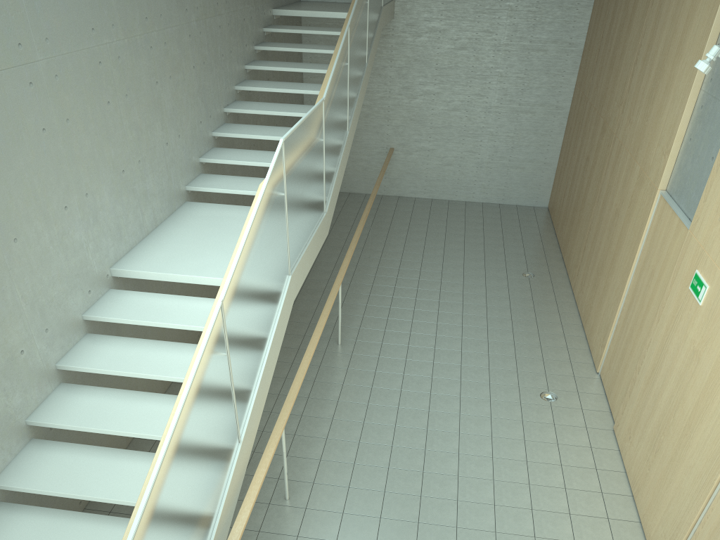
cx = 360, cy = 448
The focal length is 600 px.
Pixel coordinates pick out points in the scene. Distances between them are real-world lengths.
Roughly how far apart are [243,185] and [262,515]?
3.64 m

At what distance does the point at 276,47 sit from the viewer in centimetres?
789

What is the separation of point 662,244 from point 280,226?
3482 mm

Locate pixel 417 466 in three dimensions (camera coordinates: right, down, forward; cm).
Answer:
(54, 17, 559)

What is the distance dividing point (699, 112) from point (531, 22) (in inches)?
241

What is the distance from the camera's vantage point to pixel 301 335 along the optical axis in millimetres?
7414

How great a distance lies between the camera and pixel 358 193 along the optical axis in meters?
11.7

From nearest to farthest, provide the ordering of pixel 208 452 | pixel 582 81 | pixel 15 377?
pixel 208 452 → pixel 15 377 → pixel 582 81

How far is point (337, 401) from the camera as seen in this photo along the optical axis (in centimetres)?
635

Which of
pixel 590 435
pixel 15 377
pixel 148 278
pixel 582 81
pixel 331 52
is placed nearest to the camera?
pixel 15 377

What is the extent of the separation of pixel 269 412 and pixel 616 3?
7285 millimetres

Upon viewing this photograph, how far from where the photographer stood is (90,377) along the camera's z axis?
493cm

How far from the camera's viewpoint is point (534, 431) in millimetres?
6056

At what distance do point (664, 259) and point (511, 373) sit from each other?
2.00m

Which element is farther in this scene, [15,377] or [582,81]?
[582,81]

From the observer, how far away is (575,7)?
31.0 ft

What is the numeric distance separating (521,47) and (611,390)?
22.8 ft

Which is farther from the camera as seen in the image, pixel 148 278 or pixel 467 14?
pixel 467 14

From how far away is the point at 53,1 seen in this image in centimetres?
397

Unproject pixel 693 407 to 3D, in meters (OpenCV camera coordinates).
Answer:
(2.44, -0.30, 4.37)

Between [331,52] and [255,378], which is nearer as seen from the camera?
[255,378]

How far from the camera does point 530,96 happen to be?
1030cm

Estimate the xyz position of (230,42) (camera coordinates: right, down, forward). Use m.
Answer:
(-1.54, -4.84, 7.11)
